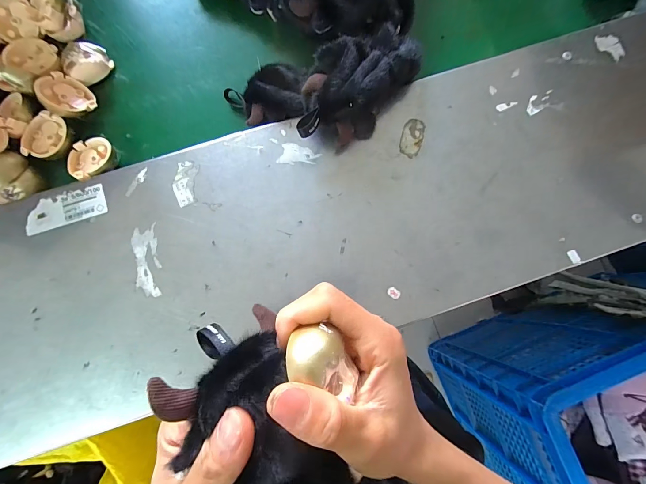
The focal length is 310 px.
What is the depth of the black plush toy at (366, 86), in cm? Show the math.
Edge pixels: (388, 24), (303, 137)
Actual size: about 14.1 cm
Size in pixels = sqrt((388 - 303)^2 + (137 - 24)^2) = 141 px
Distance from the camera = focal length * actual size / size in pixels = 310 * 14.1 / 141 = 31.0 cm
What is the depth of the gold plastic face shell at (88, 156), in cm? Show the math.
Edge pixels: (67, 159), (115, 159)
Actual size: about 5.1 cm
Size in pixels = 115 - 67 = 48 px
Distance from the camera = focal length * actual size / size in pixels = 310 * 5.1 / 48 = 32.9 cm
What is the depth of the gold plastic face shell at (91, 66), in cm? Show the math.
Edge pixels: (63, 49), (109, 75)
Actual size: about 5.9 cm
Size in pixels = sqrt((109 - 63)^2 + (75 - 49)^2) = 53 px
Distance from the camera = focal length * actual size / size in pixels = 310 * 5.9 / 53 = 34.5 cm
